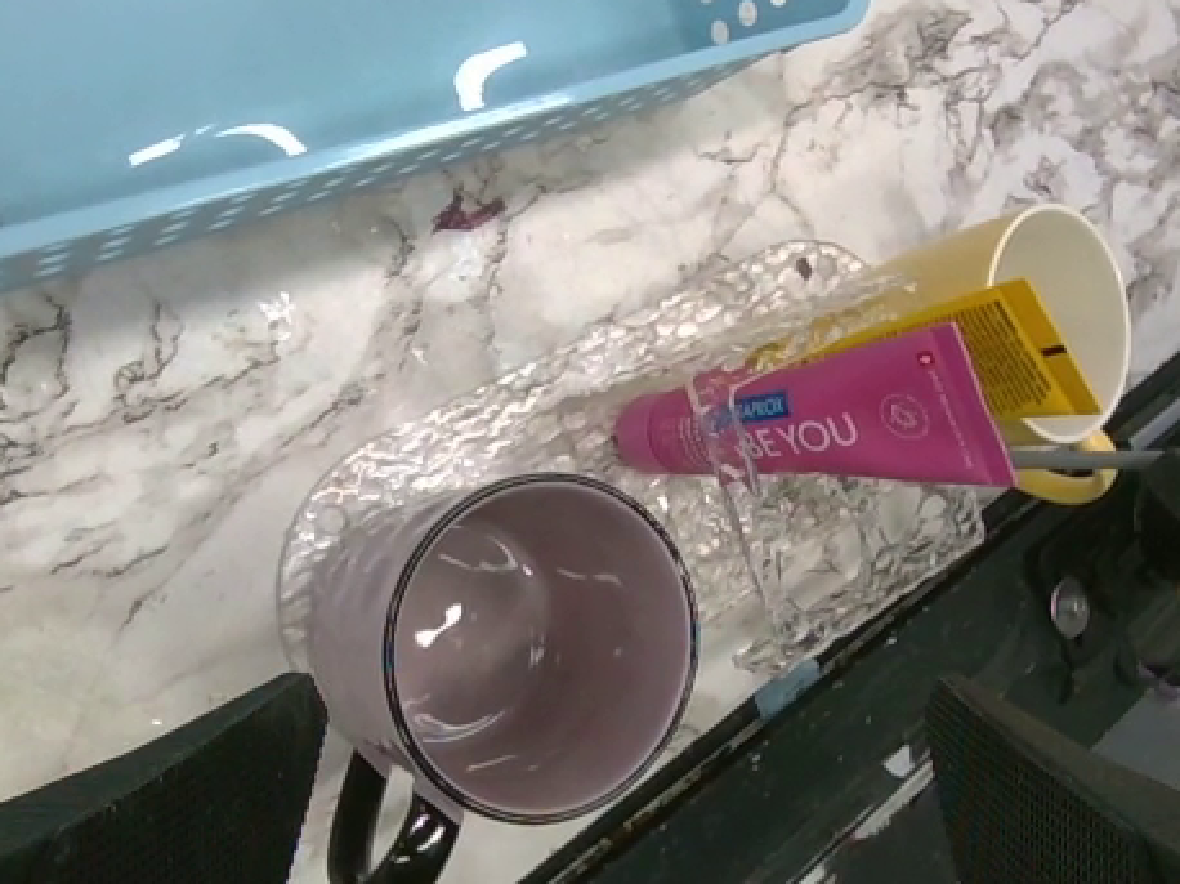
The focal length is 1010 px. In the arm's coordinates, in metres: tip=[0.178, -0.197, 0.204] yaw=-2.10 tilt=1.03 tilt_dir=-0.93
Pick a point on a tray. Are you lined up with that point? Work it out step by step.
Tray: at (96, 101)
Spot straight below the gripper: (393, 665)
Gap right in the image ~ -0.060 m
Gap up in the image ~ 0.152 m
Image right, in the arm's axes = (cos(yaw), sin(yaw)) = (cos(-2.10), sin(-2.10)) = (-0.505, -0.863)
Image up, in the arm's axes = (-sin(yaw), cos(yaw)) = (0.863, -0.505)
Move = gap right * image right + gap up * image up = -0.060 * (-0.505, -0.863) + 0.152 * (0.863, -0.505) = (0.161, -0.025) m
Goal = tip + move = (0.178, -0.197) + (0.161, -0.025) = (0.339, -0.222) m
Length of the move = sqrt(0.161**2 + (-0.025)**2) = 0.163 m
Lined up (within 0.02 m)? 0.163 >= 0.02, so no
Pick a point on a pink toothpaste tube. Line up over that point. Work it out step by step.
Pink toothpaste tube: at (892, 411)
Spot straight below the gripper: (393, 665)
Gap right in the image ~ 0.115 m
Gap up in the image ~ 0.065 m
Image right, in the arm's axes = (cos(yaw), sin(yaw)) = (cos(-2.10), sin(-2.10)) = (-0.505, -0.863)
Image up, in the arm's axes = (-sin(yaw), cos(yaw)) = (0.863, -0.505)
Move = gap right * image right + gap up * image up = 0.115 * (-0.505, -0.863) + 0.065 * (0.863, -0.505) = (-0.002, -0.132) m
Goal = tip + move = (0.178, -0.197) + (-0.002, -0.132) = (0.176, -0.329) m
Length of the move = sqrt((-0.002)**2 + (-0.132)**2) = 0.132 m
Lined up before moving (within 0.02 m)? 0.132 >= 0.02, so no
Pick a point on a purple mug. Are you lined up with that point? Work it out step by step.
Purple mug: at (501, 630)
Spot straight below the gripper: (393, 665)
Gap right in the image ~ 0.060 m
Gap up in the image ~ 0.006 m
Image right, in the arm's axes = (cos(yaw), sin(yaw)) = (cos(-2.10), sin(-2.10)) = (-0.505, -0.863)
Image up, in the arm's axes = (-sin(yaw), cos(yaw)) = (0.863, -0.505)
Move = gap right * image right + gap up * image up = 0.060 * (-0.505, -0.863) + 0.006 * (0.863, -0.505) = (-0.025, -0.055) m
Goal = tip + move = (0.178, -0.197) + (-0.025, -0.055) = (0.153, -0.252) m
Length of the move = sqrt((-0.025)**2 + (-0.055)**2) = 0.060 m
Lined up (within 0.02 m)? 0.060 >= 0.02, so no
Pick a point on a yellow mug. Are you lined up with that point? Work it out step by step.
Yellow mug: at (1052, 248)
Spot straight below the gripper: (393, 665)
Gap right in the image ~ 0.233 m
Gap up in the image ~ 0.143 m
Image right, in the arm's axes = (cos(yaw), sin(yaw)) = (cos(-2.10), sin(-2.10)) = (-0.505, -0.863)
Image up, in the arm's axes = (-sin(yaw), cos(yaw)) = (0.863, -0.505)
Move = gap right * image right + gap up * image up = 0.233 * (-0.505, -0.863) + 0.143 * (0.863, -0.505) = (0.006, -0.273) m
Goal = tip + move = (0.178, -0.197) + (0.006, -0.273) = (0.184, -0.470) m
Length of the move = sqrt(0.006**2 + (-0.273)**2) = 0.273 m
Lined up (within 0.02 m)? 0.273 >= 0.02, so no
